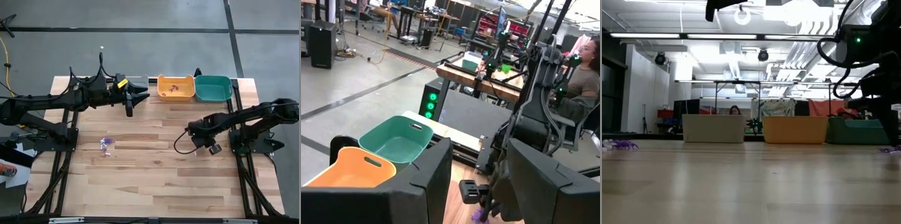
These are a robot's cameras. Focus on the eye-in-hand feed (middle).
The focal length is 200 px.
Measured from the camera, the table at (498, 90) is 1.55 m away.
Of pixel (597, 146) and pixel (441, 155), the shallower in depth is pixel (441, 155).
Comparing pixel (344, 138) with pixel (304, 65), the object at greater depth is pixel (304, 65).
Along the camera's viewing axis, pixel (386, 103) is 2.57 m out.
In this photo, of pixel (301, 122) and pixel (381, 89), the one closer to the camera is pixel (301, 122).
